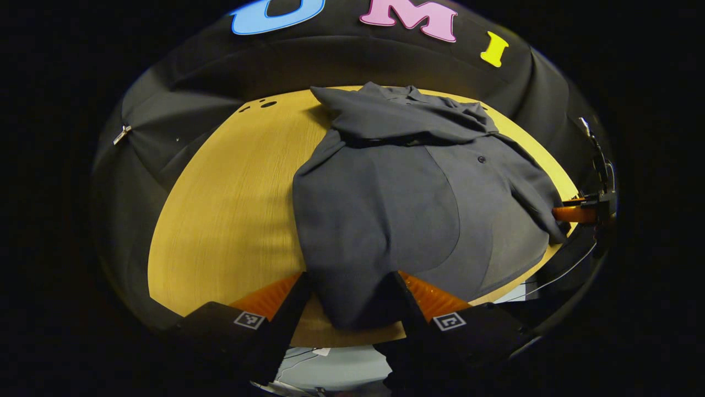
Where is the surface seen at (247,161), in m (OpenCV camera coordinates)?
(-0.169, -0.074, 0.243)

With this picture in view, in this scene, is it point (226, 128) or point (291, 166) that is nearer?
point (291, 166)

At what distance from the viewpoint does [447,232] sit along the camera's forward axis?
15.3 cm

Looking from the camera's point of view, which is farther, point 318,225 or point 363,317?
point 318,225

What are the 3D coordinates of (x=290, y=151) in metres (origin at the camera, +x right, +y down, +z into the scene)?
(-0.095, -0.088, 0.251)

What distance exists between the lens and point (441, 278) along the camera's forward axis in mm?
126

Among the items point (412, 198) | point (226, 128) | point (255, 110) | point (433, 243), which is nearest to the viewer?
point (433, 243)

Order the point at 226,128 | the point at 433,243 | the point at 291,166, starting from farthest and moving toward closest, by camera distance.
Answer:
the point at 226,128 → the point at 291,166 → the point at 433,243

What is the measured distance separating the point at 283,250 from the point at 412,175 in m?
0.17

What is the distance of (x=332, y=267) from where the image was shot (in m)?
0.14

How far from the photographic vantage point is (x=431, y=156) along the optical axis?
0.23 meters

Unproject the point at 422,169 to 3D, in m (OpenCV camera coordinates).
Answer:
(0.090, -0.047, 0.208)

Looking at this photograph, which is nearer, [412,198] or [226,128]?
[412,198]

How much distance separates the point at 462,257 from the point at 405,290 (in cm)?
7.8

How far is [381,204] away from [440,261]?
0.09m

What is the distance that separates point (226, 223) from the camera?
17.2 cm

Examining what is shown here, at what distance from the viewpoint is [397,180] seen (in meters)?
0.20

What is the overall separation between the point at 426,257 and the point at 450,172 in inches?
5.38

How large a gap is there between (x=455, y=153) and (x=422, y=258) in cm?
19.7

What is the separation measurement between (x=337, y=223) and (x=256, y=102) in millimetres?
615

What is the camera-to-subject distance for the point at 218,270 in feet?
0.44

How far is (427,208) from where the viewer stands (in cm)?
17.1

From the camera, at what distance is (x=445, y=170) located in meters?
0.21
